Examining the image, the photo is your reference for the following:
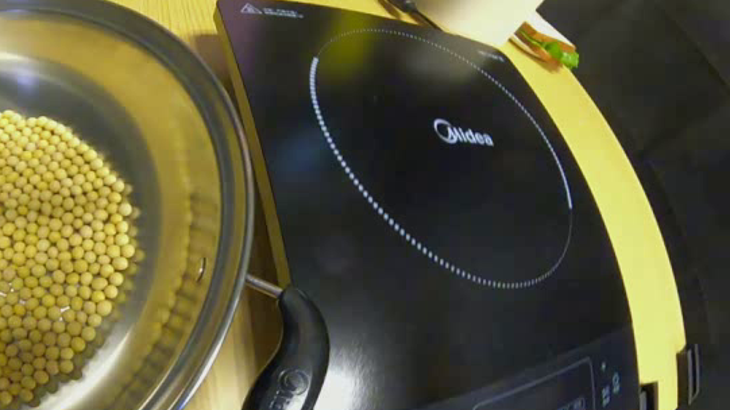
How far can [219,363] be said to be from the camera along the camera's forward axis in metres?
0.183

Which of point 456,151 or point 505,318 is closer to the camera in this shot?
point 505,318

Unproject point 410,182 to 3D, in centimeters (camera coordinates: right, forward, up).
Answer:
(2.4, 22.6, 1.3)

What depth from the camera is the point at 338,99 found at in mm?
235

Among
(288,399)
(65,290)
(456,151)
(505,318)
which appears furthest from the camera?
(456,151)

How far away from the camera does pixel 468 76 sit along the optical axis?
314mm

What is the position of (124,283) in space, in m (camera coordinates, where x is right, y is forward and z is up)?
(-0.107, 0.169, -0.040)

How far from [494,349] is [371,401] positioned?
0.252 ft

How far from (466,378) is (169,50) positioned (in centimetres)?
22.3

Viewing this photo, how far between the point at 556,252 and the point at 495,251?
0.061 m

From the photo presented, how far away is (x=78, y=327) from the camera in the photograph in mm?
150

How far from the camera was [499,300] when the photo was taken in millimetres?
219

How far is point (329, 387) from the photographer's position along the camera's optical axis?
0.510ft

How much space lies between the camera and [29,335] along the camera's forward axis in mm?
136

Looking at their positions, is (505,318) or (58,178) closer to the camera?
(58,178)

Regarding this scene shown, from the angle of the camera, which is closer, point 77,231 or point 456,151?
point 77,231

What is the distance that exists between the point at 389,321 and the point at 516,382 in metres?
0.088

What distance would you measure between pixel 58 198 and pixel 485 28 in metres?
0.450

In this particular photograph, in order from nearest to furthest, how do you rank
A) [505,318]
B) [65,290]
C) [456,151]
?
1. [65,290]
2. [505,318]
3. [456,151]

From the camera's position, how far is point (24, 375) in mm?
127

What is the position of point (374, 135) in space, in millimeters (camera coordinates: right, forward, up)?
(7, 232, 42)

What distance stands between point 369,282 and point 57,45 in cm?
21.4

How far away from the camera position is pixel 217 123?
174 millimetres
